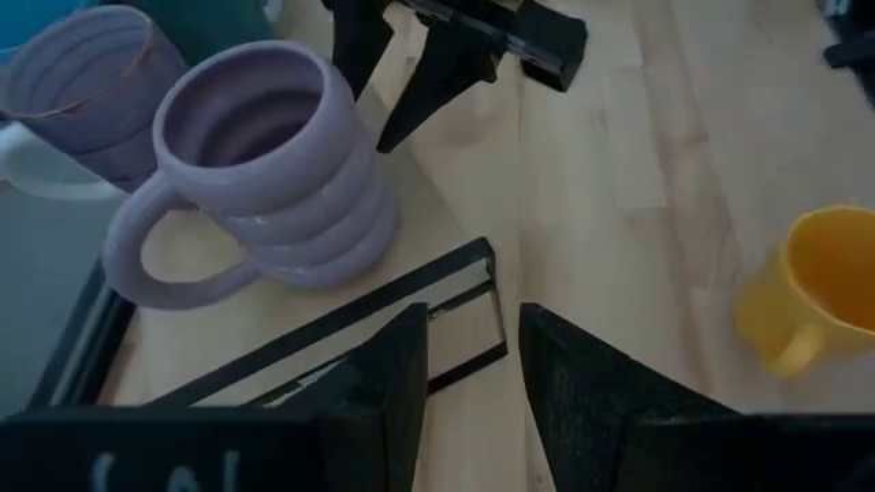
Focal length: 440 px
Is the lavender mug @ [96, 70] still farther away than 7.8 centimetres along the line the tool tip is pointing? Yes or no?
Yes
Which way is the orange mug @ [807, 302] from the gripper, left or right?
Right
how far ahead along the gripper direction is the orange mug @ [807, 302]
13.5 centimetres
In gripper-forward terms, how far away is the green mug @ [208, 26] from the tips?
25.1 centimetres
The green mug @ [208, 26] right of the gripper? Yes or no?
No
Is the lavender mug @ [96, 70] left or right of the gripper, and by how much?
20.3 centimetres to the left
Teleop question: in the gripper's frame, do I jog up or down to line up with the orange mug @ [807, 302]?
Down
